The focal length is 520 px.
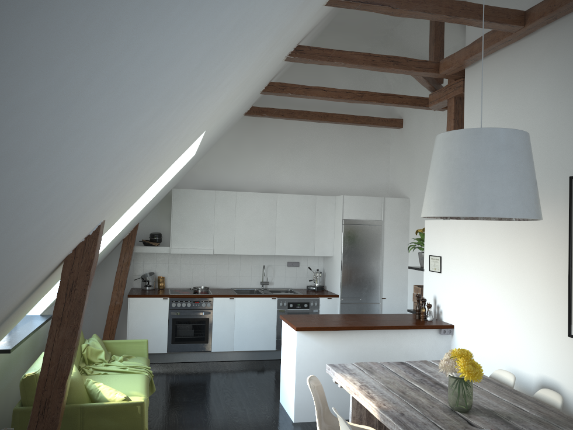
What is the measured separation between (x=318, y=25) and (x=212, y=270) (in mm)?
4001

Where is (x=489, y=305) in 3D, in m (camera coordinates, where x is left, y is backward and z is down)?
(-1.87, -4.75, 0.84)

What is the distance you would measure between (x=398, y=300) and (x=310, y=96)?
3.33 m

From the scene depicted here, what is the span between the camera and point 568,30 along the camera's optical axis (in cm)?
393

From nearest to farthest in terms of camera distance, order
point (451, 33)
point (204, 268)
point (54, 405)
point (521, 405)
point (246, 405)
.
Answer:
1. point (54, 405)
2. point (521, 405)
3. point (246, 405)
4. point (451, 33)
5. point (204, 268)

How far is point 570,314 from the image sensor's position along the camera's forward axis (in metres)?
3.78

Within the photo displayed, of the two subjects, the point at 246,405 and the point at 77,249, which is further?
the point at 246,405

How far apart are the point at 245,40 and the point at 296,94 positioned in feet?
14.6

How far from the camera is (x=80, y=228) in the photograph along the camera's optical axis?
2.34 m

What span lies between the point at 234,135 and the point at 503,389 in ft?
18.0

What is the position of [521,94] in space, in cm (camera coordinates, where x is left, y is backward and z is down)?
(-202, -442, -103)

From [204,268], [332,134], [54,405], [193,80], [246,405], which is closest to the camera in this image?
[193,80]

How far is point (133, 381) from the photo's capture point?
4632mm

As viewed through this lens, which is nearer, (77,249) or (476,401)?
(77,249)

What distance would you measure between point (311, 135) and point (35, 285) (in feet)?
19.7

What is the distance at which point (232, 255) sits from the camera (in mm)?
7892

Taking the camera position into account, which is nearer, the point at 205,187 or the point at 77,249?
the point at 77,249

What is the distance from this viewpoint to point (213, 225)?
7375 mm

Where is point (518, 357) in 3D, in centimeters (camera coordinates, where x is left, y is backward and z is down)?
(-195, -435, 120)

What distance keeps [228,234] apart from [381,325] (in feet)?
9.74

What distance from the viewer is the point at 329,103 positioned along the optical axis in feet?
27.2

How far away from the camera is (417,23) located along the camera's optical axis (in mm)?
6937

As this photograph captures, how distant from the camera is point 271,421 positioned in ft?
16.3
